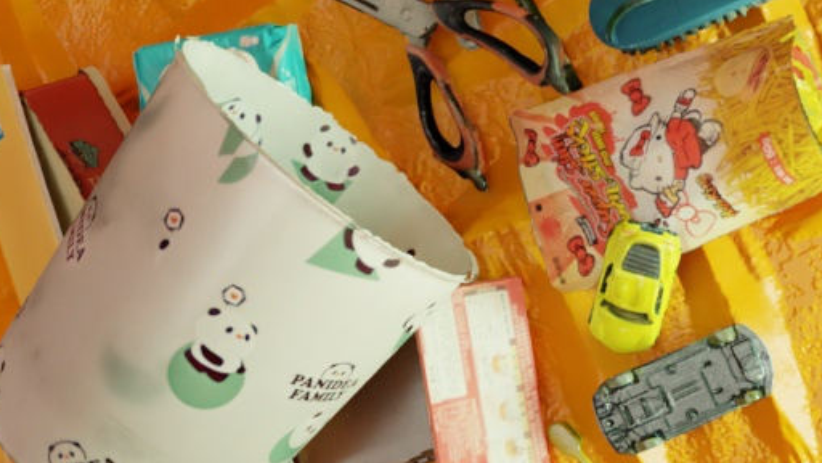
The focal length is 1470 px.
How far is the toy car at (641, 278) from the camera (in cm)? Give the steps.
Opposite edges: (651, 224), (620, 353)
True size ≈ 8.5 cm
Size in pixels = sqrt((651 - 620)^2 + (353 - 224)^2) = 133 px
Depth = focal length * true size / size in pixels = 1470 * 8.5 / 133 = 93.9 cm
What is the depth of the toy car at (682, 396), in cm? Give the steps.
Opposite edges: (599, 426), (769, 353)
True size ≈ 12.0 cm
Size in pixels = sqrt((769 - 599)^2 + (426 - 353)^2) = 185 px
Depth = focal length * true size / size in pixels = 1470 * 12.0 / 185 = 95.4 cm
